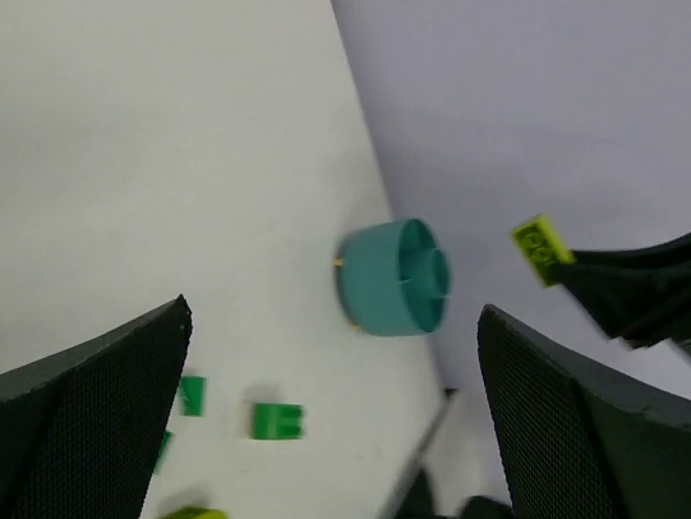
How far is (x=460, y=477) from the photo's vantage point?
0.794 m

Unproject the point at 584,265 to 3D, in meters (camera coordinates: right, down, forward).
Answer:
(0.216, 0.005, 0.447)

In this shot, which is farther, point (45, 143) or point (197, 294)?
point (197, 294)

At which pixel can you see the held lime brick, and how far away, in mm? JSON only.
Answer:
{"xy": [540, 247], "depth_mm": 464}

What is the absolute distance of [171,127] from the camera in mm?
445

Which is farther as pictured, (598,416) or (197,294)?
(197,294)

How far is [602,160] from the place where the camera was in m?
0.663

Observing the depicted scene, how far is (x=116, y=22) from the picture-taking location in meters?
0.416

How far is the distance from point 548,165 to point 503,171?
0.063 m

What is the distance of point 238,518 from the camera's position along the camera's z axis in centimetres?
43.7

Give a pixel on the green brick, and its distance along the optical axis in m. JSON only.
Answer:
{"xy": [277, 422], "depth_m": 0.462}

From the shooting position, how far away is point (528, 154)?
2.320ft

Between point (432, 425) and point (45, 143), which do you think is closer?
point (45, 143)

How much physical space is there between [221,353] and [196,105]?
234 mm

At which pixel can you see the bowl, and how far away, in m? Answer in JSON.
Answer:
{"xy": [391, 276], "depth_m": 0.583}

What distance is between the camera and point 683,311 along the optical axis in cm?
40.6

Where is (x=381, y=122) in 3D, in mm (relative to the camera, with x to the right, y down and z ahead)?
(58, -222, 803)

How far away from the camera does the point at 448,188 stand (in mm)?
785

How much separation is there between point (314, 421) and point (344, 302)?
0.147 meters

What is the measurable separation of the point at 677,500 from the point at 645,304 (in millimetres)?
426
